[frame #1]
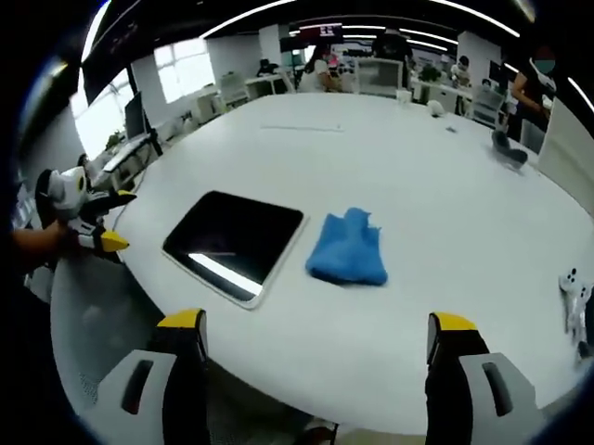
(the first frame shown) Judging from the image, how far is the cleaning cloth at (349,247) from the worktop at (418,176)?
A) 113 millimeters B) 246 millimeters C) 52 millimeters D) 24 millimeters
B)

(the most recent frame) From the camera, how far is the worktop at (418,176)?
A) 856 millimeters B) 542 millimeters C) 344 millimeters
C)

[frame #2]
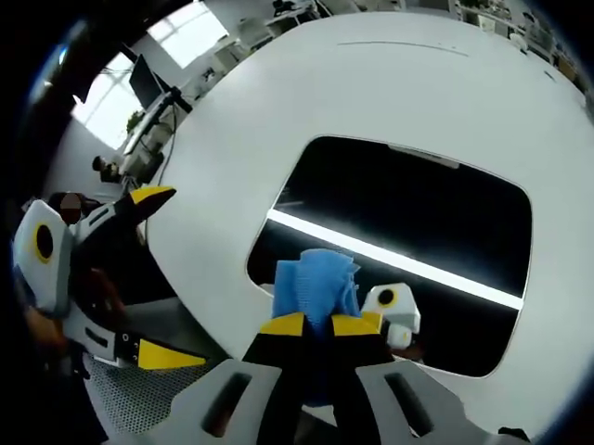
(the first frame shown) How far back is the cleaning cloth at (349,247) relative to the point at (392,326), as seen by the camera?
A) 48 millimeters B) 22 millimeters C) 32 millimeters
A)

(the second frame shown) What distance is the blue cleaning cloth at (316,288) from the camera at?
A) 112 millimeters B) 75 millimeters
A)

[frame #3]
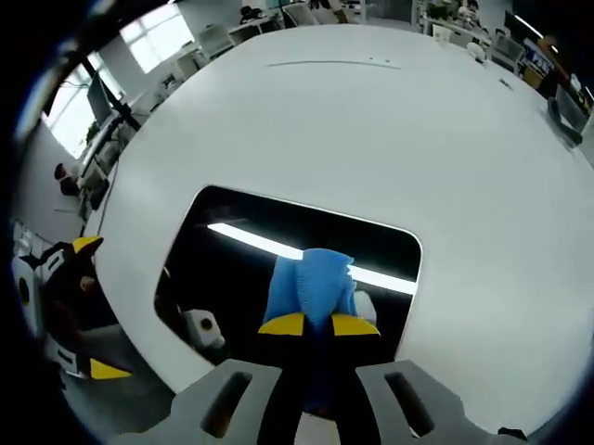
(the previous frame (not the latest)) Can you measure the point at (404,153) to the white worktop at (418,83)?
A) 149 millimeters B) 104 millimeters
A)

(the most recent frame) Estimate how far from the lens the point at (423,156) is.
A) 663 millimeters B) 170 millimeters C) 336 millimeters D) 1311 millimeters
B)

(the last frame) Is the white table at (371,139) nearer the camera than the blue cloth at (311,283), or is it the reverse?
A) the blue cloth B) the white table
A)

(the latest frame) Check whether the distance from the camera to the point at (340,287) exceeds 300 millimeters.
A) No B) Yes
A)

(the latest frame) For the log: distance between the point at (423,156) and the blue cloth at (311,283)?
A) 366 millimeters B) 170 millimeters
B)

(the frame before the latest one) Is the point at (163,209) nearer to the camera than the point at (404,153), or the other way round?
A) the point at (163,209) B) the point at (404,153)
B)

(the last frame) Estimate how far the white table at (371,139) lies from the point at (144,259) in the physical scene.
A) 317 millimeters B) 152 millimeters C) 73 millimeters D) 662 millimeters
A)

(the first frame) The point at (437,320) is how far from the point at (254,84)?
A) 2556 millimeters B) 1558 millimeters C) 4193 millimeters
C)

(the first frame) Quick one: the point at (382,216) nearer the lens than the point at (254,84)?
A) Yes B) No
A)

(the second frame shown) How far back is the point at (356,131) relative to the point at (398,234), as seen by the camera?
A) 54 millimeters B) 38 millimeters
A)

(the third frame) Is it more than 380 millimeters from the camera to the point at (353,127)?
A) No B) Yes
A)

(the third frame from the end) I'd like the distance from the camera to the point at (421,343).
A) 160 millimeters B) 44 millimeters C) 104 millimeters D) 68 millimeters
A)

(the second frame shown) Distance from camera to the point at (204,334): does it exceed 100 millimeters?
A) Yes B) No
A)

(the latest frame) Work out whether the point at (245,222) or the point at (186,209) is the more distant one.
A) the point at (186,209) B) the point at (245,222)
A)

